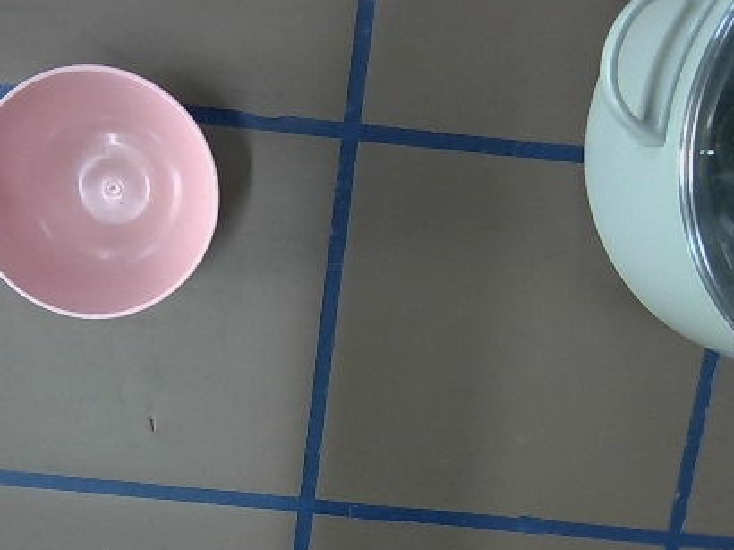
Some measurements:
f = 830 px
What's the distance to pixel (149, 192) from the camera position? (Unit: millimeters) Number only.
Answer:
475
From the camera's point of view, is pixel (437, 79) more than 1200 mm away? Answer yes or no.
Answer:
No
depth from camera for pixel (305, 110)
(Unit: millimeters) Number only.
Answer:
483
How far does pixel (469, 323) lie from the point of view of this shot? (Unit: millimeters) Number only.
Answer:
516
